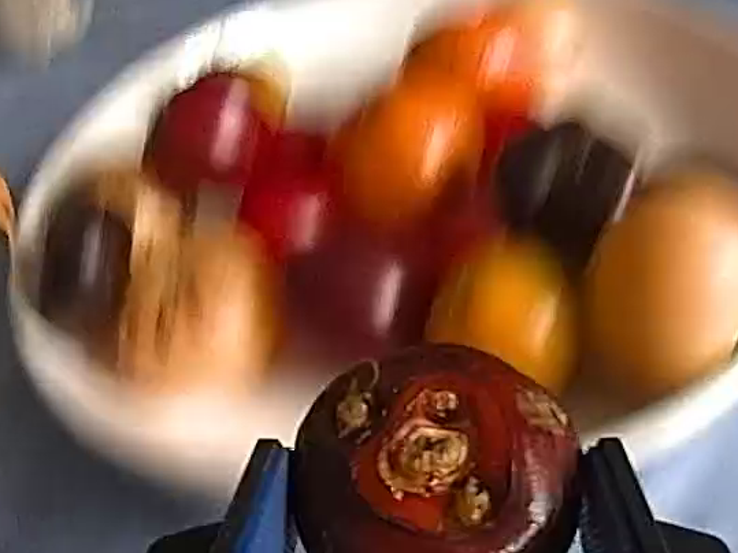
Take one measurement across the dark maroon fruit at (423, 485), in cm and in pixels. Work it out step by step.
Real size ≈ 3.9 cm
Edge pixels: (294, 481), (576, 491)
Apparent size = √((576 - 294)² + (491 - 481)²) = 282 px
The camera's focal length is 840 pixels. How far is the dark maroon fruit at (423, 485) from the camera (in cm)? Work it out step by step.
Distance = focal length · real size / apparent size = 840 · 3.9 / 282 = 11.6 cm
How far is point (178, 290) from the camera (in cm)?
20.3
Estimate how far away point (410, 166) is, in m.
0.235
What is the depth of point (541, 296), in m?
0.187
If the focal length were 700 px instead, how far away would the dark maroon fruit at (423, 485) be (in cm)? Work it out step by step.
Distance = focal length · real size / apparent size = 700 · 3.9 / 282 = 9.7 cm
